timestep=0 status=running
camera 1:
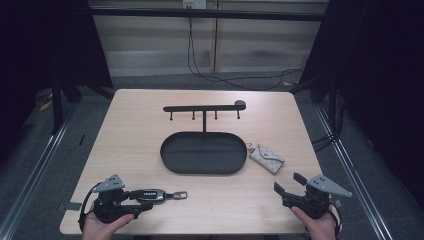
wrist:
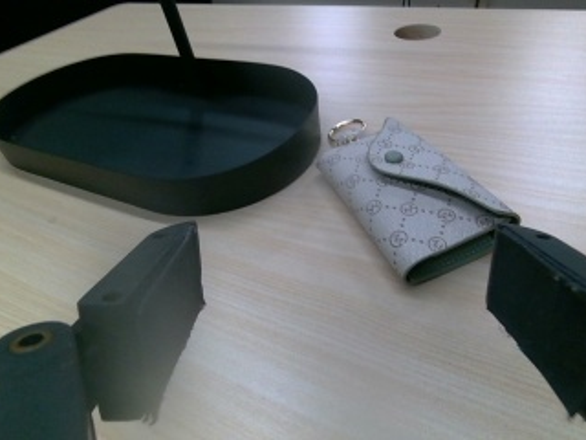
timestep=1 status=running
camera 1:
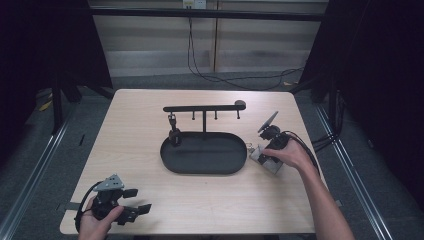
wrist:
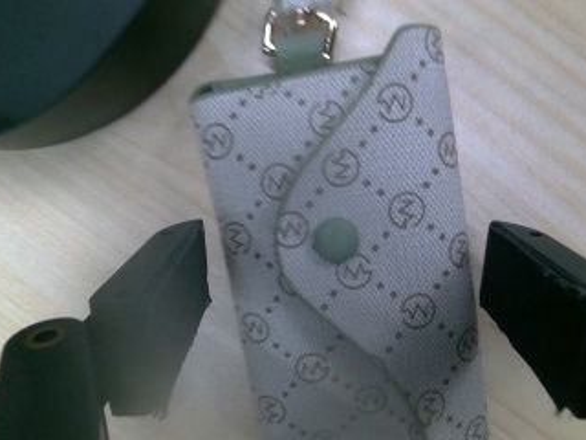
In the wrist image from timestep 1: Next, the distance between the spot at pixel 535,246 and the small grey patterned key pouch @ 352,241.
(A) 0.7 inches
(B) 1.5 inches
B
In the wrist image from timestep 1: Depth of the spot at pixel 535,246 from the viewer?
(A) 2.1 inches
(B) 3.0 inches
B
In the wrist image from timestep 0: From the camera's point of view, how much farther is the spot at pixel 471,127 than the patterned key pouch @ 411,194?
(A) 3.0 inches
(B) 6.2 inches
A
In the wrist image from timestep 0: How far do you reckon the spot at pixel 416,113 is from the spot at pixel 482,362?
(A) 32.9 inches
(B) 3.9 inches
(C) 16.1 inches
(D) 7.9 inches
D
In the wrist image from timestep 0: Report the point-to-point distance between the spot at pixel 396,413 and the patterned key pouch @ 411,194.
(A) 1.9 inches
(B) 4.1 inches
B
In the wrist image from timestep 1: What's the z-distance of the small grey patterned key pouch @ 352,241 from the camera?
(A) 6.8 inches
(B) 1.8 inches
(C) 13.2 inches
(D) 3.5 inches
D
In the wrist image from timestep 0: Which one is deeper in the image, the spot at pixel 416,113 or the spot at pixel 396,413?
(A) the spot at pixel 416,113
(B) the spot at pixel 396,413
A
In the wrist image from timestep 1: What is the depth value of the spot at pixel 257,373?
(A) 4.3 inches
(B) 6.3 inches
A
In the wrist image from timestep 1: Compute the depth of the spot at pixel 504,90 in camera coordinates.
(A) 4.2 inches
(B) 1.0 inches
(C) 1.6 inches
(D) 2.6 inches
A
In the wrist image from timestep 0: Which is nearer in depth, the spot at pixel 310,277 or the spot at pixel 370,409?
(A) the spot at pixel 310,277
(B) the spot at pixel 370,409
B
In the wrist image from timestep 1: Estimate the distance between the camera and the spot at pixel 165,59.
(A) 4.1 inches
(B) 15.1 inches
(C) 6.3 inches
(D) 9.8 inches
A
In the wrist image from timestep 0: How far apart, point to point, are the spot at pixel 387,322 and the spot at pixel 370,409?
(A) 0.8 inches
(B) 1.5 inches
B
